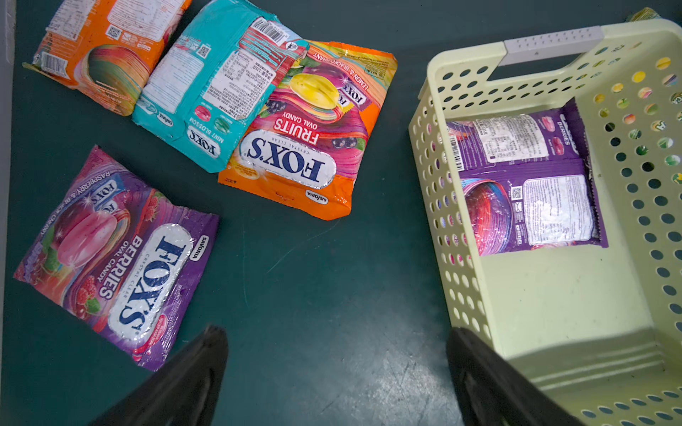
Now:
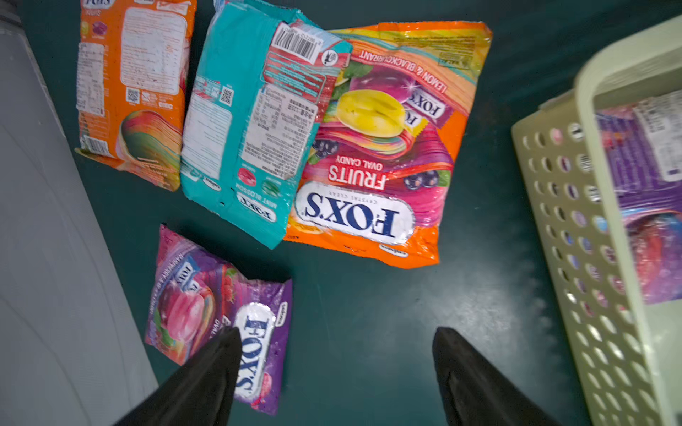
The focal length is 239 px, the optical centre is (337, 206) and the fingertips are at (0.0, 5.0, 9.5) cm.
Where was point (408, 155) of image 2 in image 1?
[337, 123]
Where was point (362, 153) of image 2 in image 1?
[304, 114]
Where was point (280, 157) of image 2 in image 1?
[236, 101]
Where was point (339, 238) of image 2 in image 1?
[272, 183]
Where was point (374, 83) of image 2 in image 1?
[320, 72]
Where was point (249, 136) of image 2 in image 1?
[214, 81]
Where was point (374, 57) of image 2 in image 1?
[323, 59]
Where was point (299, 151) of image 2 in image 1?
[254, 101]
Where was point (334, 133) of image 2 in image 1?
[285, 96]
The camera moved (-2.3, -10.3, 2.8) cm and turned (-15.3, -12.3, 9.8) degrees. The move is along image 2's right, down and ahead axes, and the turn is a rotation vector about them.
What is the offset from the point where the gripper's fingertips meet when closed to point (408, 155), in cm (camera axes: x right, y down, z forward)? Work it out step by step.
In image 1: (337, 123)
Lens distortion: small
Corrected for the turn = (337, 123) rotated by (15.3, 12.3, -9.8) degrees = (370, 36)
Disparity in y = 36 − 155 = -119 px
Pixels from centre = 36 − 206 = -170 px
Depth = (focal length × move down − pixels from centre × move ahead) / disparity = (239 × (-10.3) − (-170) × 2.8) / (-119) = (-2461.7 − (-476)) / (-119) = -1985.7 / (-119) = 16.7 cm
Right of the camera ≈ 4.9 cm
Down from the camera ≈ -3.3 cm
From the fingertips = (right, down, depth) − fingertips = (4.9, -3.3, 16.7) − (0.0, 5.0, 9.5) = (4.9, -8.3, 7.2) cm
Would the fingertips close on that exact spot? no
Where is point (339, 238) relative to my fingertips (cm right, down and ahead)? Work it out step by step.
In image 1: (272, 183)
Lens distortion: small
Corrected for the turn = (272, 183) rotated by (15.3, 12.3, -9.8) degrees = (314, 125)
Disparity in y = 125 − 238 = -113 px
Pixels from centre = 125 − 206 = -81 px
Depth = (focal length × move down − pixels from centre × move ahead) / disparity = (239 × (-10.3) − (-81) × 2.8) / (-113) = (-2461.7 − (-226.8)) / (-113) = -2234.9 / (-113) = 19.8 cm
Right of the camera ≈ 0.1 cm
Down from the camera ≈ 2.5 cm
From the fingertips = (right, down, depth) − fingertips = (0.1, 2.5, 19.8) − (0.0, 5.0, 9.5) = (0.1, -2.5, 10.3) cm
Would the fingertips close on that exact spot? no
